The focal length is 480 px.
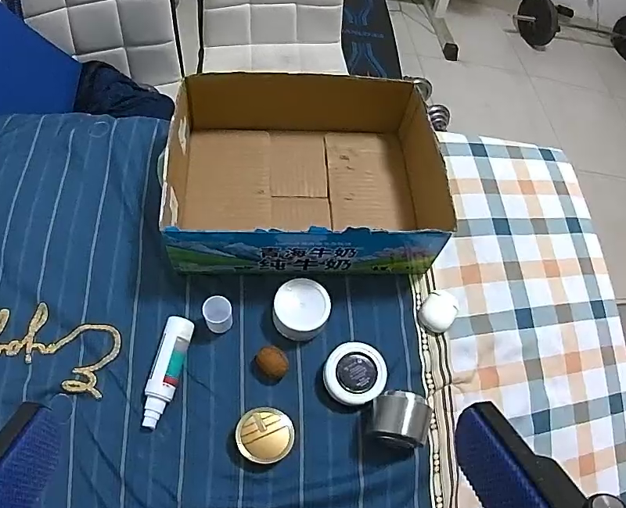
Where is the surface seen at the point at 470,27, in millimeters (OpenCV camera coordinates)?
(810, -1117, 2126)

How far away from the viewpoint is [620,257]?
62.42 inches

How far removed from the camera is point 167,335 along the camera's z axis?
20.20 inches

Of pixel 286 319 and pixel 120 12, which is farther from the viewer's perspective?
pixel 120 12

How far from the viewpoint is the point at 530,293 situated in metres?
0.625

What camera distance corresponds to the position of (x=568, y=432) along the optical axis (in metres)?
0.540

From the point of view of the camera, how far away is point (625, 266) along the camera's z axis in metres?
1.572

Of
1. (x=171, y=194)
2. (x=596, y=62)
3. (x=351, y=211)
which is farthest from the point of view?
(x=596, y=62)

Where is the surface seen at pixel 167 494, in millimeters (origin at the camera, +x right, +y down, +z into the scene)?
(-149, 258, 452)

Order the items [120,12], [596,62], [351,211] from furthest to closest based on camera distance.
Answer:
1. [596,62]
2. [120,12]
3. [351,211]

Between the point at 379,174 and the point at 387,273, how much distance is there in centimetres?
15.5

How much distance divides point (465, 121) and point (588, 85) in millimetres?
961

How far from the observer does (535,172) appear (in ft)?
2.407

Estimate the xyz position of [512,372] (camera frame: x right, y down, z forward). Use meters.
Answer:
(0.258, 0.149, 0.569)

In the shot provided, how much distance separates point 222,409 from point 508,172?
1.829 feet

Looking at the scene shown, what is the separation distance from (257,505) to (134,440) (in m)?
0.152

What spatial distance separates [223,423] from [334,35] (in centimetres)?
110.2

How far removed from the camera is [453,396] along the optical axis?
1.791 ft

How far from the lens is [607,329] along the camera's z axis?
618 mm

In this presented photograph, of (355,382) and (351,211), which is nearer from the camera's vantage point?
(355,382)

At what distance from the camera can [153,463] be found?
465mm

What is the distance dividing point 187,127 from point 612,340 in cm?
69.1

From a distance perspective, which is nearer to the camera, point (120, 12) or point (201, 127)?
point (201, 127)
